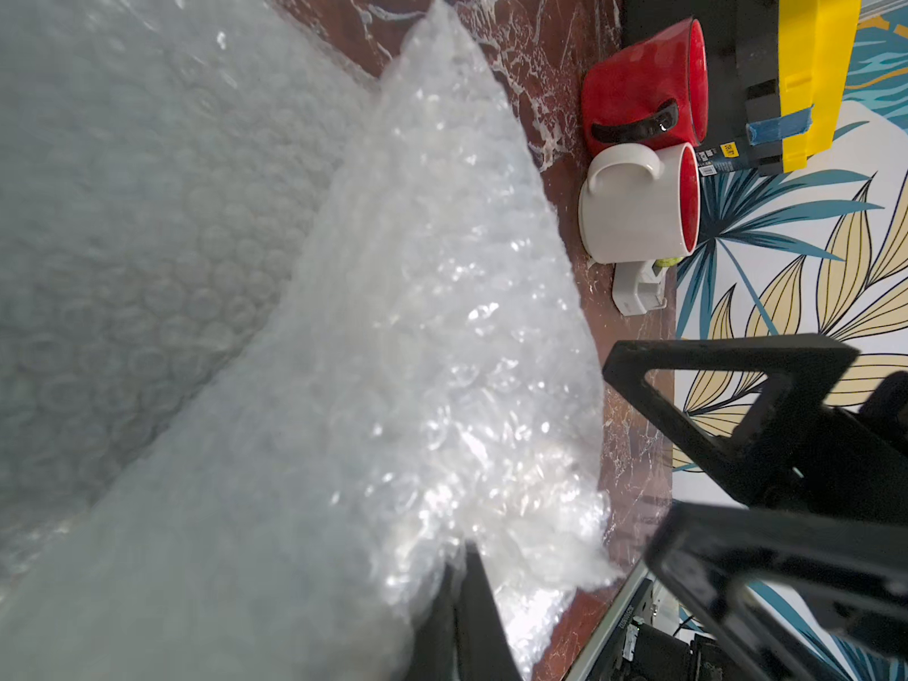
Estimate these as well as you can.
Prompt: Does the left half of the photo contain less or more of the white mug at 641,188 than the right half?
[A] more
[B] less
Response: [B]

Prompt: To bring the red mug at 644,91 to the middle of the view, should the image content be dragged right or left?
[A] right
[B] left
Response: [B]

